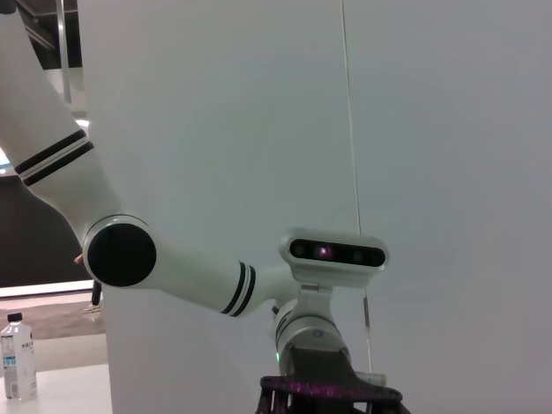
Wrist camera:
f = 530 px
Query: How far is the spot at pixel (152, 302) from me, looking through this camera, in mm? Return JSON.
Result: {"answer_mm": 709}
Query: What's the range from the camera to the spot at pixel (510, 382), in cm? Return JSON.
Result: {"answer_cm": 73.6}
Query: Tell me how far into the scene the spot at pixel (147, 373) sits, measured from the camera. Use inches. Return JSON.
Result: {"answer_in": 28.0}
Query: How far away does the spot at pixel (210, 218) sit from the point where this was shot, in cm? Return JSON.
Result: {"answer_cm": 71.5}
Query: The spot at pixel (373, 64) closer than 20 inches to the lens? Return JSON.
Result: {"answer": false}
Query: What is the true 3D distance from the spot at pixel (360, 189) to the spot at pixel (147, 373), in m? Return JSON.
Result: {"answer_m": 0.374}
